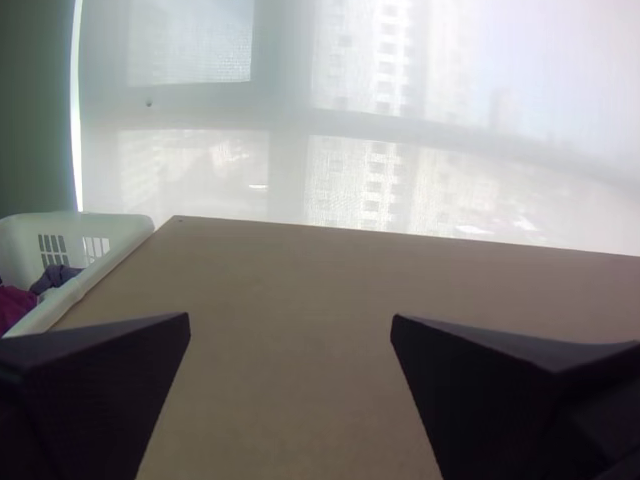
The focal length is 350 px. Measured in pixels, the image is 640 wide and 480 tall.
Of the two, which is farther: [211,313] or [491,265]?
[491,265]

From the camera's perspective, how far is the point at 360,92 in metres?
0.668

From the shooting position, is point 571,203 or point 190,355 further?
point 571,203

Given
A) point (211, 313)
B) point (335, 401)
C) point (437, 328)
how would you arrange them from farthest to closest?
point (211, 313)
point (335, 401)
point (437, 328)

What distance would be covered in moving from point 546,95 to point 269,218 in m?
0.735

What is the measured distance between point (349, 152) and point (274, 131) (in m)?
0.166

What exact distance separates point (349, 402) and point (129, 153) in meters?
0.761

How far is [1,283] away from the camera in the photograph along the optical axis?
47.1 centimetres

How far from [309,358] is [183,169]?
2.000ft

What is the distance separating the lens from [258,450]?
189mm

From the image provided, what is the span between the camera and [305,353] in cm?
28.4

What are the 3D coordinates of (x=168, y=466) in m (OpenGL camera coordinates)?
(-0.090, -0.141, -0.164)

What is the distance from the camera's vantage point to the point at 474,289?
1.328ft

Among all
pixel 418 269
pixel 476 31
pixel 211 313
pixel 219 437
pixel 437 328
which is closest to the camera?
pixel 437 328

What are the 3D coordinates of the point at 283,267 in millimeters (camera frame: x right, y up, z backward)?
(-45, -34, -424)

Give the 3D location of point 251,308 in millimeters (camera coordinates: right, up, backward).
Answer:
(-68, -69, -337)

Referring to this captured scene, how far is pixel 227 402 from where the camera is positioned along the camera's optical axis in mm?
223

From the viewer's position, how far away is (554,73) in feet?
2.019

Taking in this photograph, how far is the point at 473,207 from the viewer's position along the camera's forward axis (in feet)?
2.467

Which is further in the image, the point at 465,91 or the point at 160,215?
the point at 160,215

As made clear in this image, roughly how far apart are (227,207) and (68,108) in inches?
20.63

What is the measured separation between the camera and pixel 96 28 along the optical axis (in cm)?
59.7

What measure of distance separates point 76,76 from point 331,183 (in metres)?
0.711
